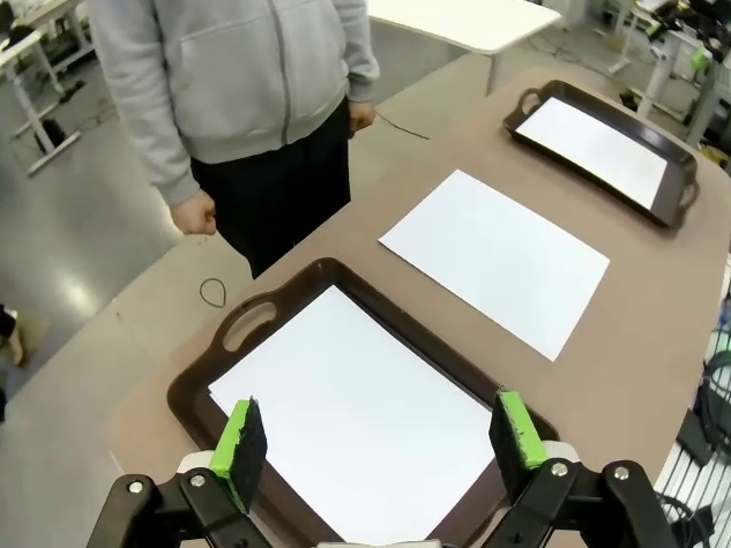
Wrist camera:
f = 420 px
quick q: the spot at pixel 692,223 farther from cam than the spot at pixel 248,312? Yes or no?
Yes
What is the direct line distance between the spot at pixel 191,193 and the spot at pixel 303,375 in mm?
Around 416mm
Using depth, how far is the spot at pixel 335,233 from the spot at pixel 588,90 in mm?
Around 705mm
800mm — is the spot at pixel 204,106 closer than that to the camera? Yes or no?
Yes
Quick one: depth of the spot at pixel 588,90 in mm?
Around 815mm
